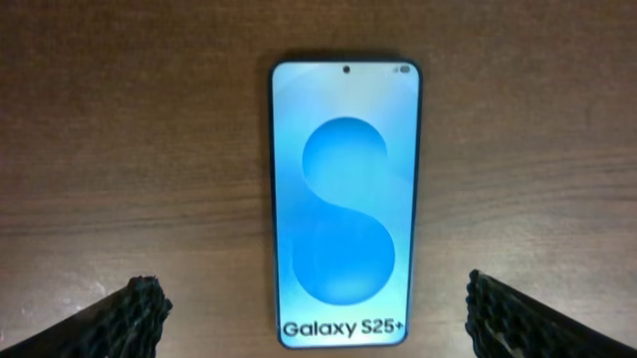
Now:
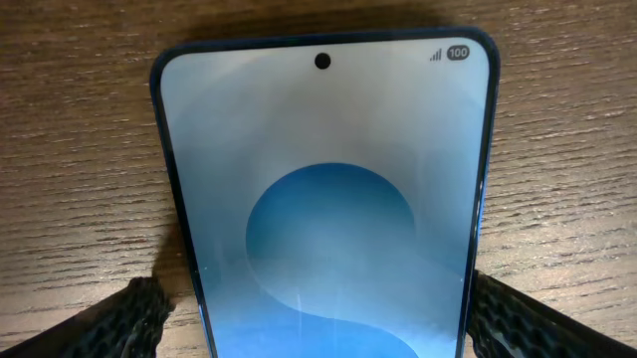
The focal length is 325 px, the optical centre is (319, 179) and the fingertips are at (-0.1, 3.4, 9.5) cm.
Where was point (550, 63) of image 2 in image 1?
[449, 80]
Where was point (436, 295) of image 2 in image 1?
[400, 195]
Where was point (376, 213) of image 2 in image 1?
[370, 145]
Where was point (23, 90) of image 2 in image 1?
[200, 78]
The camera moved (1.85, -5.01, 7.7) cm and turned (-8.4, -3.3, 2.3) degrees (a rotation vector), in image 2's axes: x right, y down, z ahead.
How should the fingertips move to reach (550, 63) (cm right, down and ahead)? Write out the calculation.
Match in image 1: (449, 80)
Lens distortion: small
With the camera's turn undone = (449, 80) rotated by (8.4, 3.3, -2.3) degrees = (475, 16)
Disparity in x = 475 - 550 = -75 px
Pixels from centre = 475 - 319 = 156 px
Depth = (focal length · move right - pixels from centre · move ahead) / disparity = (325 · 1.85 - 156 · 7.7) / (-75) = (601.25 - 1201.2) / (-75) = -599.95 / (-75) = 8.0 cm
Right of the camera = (x - centre x) · depth / focal length = (550 - 319) · 8.0 / 325 = 5.7 cm
Down from the camera = (y - centre y) · depth / focal length = (63 - 179) · 8.0 / 325 = -2.9 cm
From the fingertips = (right, down, depth) - fingertips = (5.7, -2.9, 8.0) - (-0.1, 3.4, 9.5) = (5.8, -6.3, -1.5) cm
Would closing now pinch that exact spot? no
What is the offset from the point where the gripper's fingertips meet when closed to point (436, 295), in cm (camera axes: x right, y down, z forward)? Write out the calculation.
Match in image 1: (400, 195)
Lens distortion: small
With the camera's turn undone = (400, 195) rotated by (8.4, 3.3, -2.3) degrees = (420, 143)
Disparity in y = 143 - 295 = -152 px
Pixels from centre = 143 - 179 = -36 px
Depth = (focal length · move down - pixels from centre · move ahead) / disparity = (325 · (-5.01) - (-36) · 7.7) / (-152) = (-1628.25 - (-277.2)) / (-152) = -1351.05 / (-152) = 8.9 cm
Right of the camera = (x - centre x) · depth / focal length = (436 - 319) · 8.9 / 325 = 3.2 cm
Down from the camera = (y - centre y) · depth / focal length = (295 - 179) · 8.9 / 325 = 3.2 cm
From the fingertips = (right, down, depth) - fingertips = (3.2, 3.2, 8.9) - (-0.1, 3.4, 9.5) = (3.3, -0.2, -0.6) cm
Would closing now pinch that exact spot? maybe
